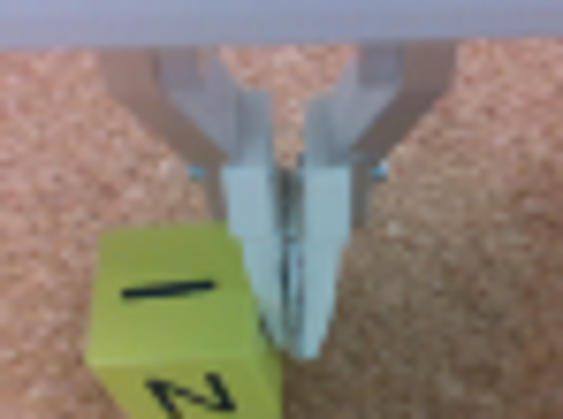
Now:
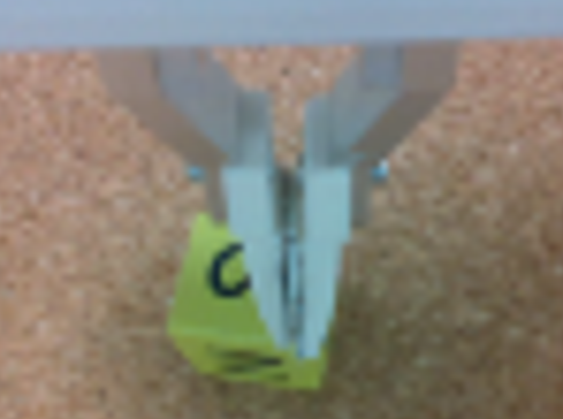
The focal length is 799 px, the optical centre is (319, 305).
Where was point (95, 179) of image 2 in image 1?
out of view
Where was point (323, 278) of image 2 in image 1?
moved
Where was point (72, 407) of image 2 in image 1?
out of view
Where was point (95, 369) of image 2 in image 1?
out of view
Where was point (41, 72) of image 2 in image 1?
out of view
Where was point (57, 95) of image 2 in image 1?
out of view
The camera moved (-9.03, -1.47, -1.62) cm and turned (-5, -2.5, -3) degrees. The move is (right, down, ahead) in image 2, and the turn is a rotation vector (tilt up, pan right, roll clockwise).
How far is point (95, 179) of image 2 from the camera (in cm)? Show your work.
In image 1: out of view, so can't triangulate
Estimated depth ≈ 25.6 cm
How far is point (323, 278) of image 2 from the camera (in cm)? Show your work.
In image 1: it moved, so can't triangulate
Estimated depth ≈ 22.1 cm
